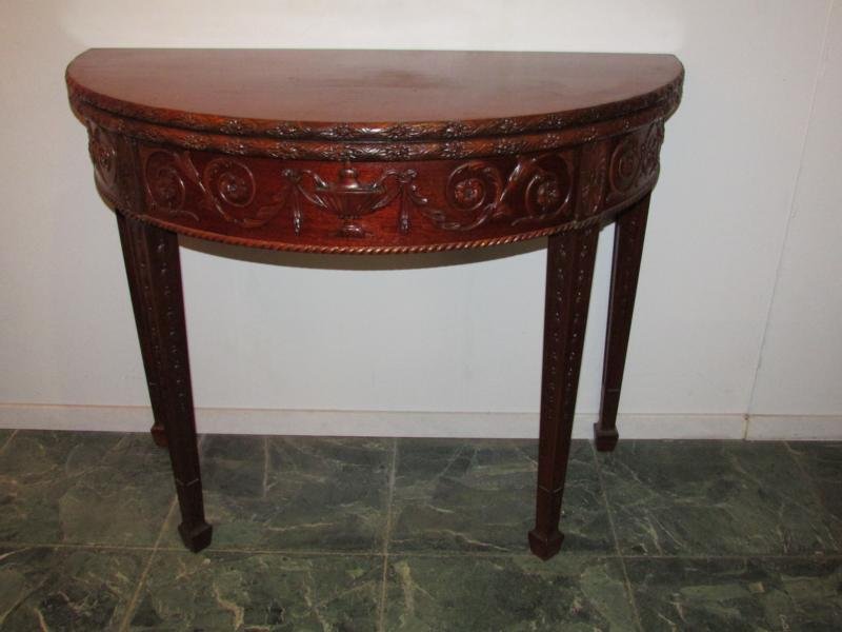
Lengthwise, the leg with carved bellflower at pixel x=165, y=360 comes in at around 0.57 metres.
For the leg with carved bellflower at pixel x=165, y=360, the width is 0.07 metres.
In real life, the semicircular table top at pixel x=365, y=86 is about 0.94 metres long.
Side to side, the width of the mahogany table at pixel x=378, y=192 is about 0.83 metres.
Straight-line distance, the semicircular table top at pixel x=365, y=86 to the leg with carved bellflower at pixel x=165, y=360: 0.59 metres.
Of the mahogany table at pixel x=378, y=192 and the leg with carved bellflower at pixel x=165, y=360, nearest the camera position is the mahogany table.
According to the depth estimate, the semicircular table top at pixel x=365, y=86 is 1.89 metres from the camera.
